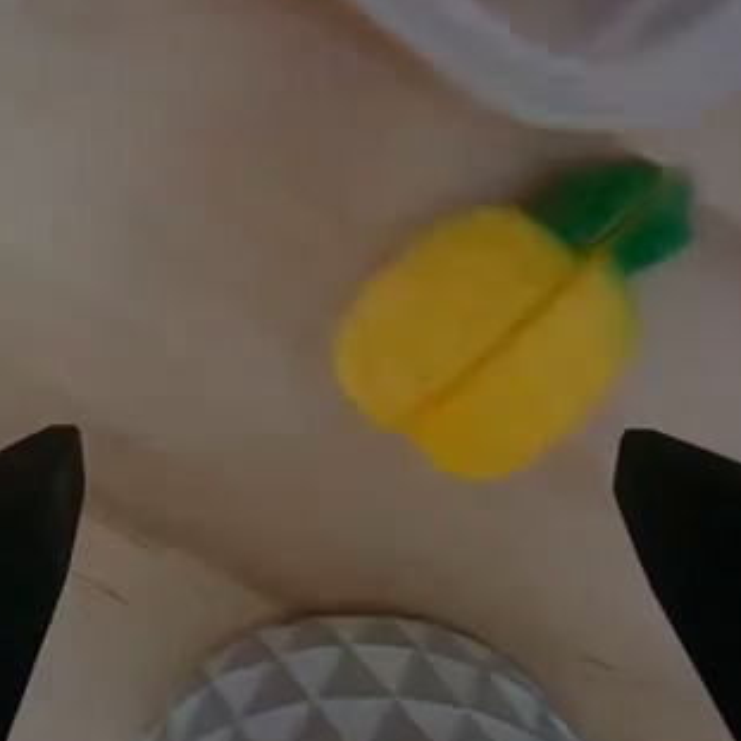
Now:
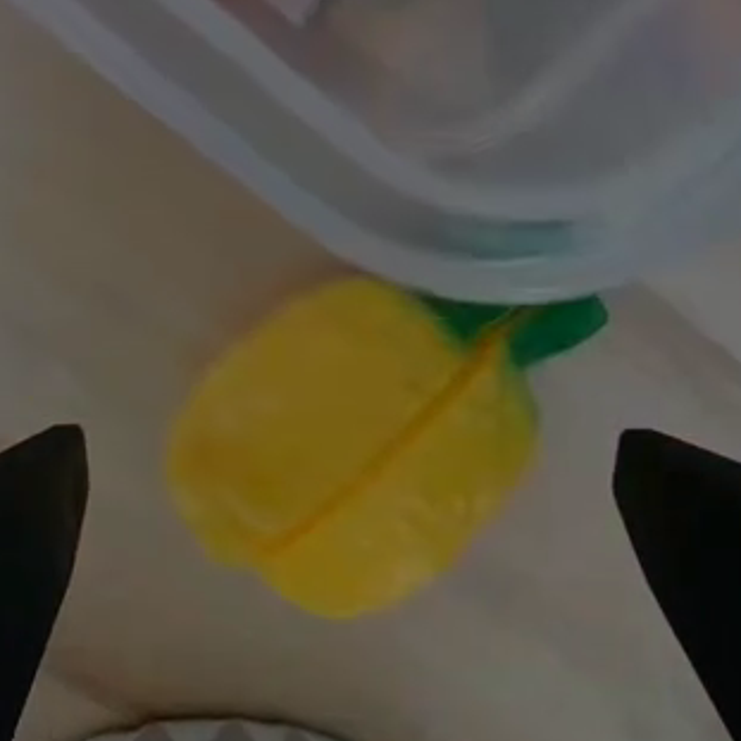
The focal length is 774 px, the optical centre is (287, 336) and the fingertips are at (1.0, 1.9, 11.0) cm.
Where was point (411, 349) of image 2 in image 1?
[525, 258]
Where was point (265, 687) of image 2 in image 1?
[409, 583]
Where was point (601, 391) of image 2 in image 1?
[693, 307]
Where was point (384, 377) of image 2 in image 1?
[503, 283]
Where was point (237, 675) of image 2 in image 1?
[380, 574]
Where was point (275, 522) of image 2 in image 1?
[423, 391]
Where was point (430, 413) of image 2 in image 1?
[547, 302]
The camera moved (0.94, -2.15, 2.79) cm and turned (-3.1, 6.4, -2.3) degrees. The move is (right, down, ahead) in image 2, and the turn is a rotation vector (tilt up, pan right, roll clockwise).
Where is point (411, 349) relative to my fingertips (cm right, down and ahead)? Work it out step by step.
In image 1: (525, 258)
Lens distortion: small
Without the rotation = (525, 258) rotated by (3.1, -6.4, 2.3) degrees = (438, 226)
Disparity in y = 226 - 349 = -123 px
Pixels from centre = 226 - 336 = -110 px
Depth = (focal length * move down - pixels from centre * move ahead) / disparity = (774 * (-2.15) - (-110) * 2.79) / (-123) = (-1664.1 - (-306.9)) / (-123) = -1357.2 / (-123) = 11.0 cm
Right of the camera = (x - centre x) * depth / focal length = (411 - 287) * 11.0 / 774 = 1.8 cm
Down from the camera = (y - centre y) * depth / focal length = (349 - 336) * 11.0 / 774 = 0.2 cm
From the fingertips = (right, down, depth) - fingertips = (1.8, 0.2, 11.0) - (1.0, 1.9, 11.0) = (0.8, -1.7, 0.0) cm
Between the fingers? maybe
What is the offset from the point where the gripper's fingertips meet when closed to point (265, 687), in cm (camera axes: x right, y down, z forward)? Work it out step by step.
In image 1: (409, 583)
Lens distortion: small
Without the rotation = (409, 583) rotated by (3.1, -6.4, 2.3) degrees = (311, 538)
Disparity in y = 538 - 687 = -149 px
Pixels from centre = 538 - 336 = 202 px
Depth = (focal length * move down - pixels from centre * move ahead) / disparity = (774 * (-2.15) - 202 * 2.79) / (-149) = (-1664.1 - 563.58) / (-149) = -2227.68 / (-149) = 15.0 cm
Right of the camera = (x - centre x) * depth / focal length = (265 - 287) * 15.0 / 774 = -0.4 cm
Down from the camera = (y - centre y) * depth / focal length = (687 - 336) * 15.0 / 774 = 6.8 cm
From the fingertips = (right, down, depth) - fingertips = (-0.4, 6.8, 15.0) - (1.0, 1.9, 11.0) = (-1.4, 4.9, 4.0) cm
Between the fingers? no
